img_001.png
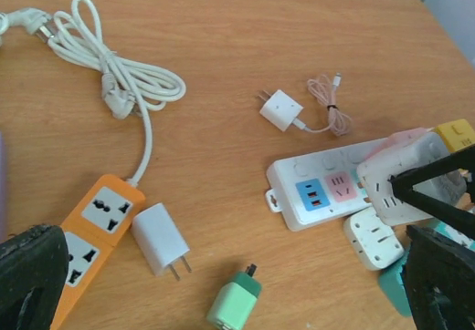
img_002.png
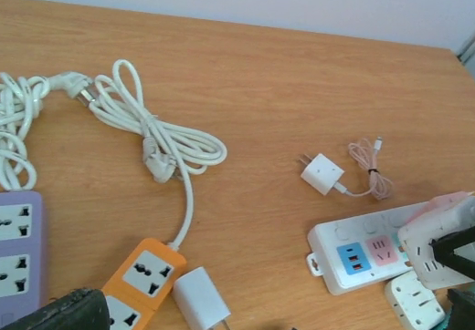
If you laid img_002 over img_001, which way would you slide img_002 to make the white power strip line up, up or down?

up

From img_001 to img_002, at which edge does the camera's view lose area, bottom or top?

bottom

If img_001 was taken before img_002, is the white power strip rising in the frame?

no

